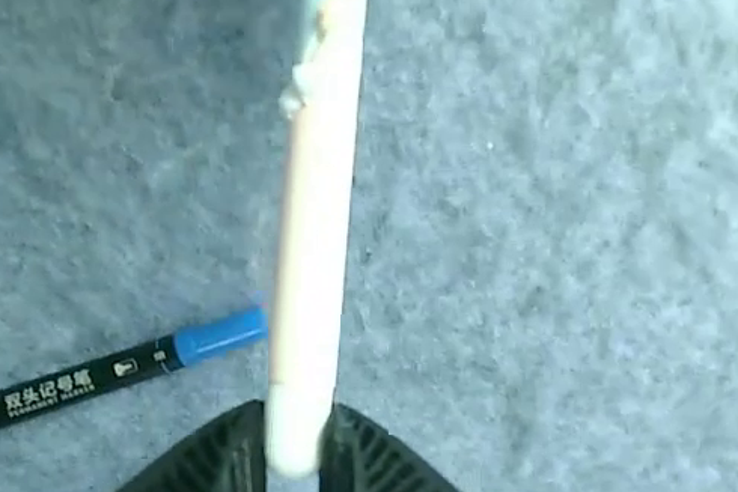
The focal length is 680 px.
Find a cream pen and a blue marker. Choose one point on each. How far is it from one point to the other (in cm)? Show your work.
Cream pen: at (317, 215), depth ~ 11.9 cm
Blue marker: at (62, 388), depth ~ 17.8 cm
Gap in the image plane ~ 7.8 cm
Depth gap = 17.8 - 11.9 = 5.9 cm
Total distance = sqrt(gap in the image plane**2 + depth gap**2) = sqrt(7.8**2 + 5.9**2) = 9.8 cm
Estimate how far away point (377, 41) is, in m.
0.172
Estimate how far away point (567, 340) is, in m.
0.195
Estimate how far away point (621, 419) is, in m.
0.202
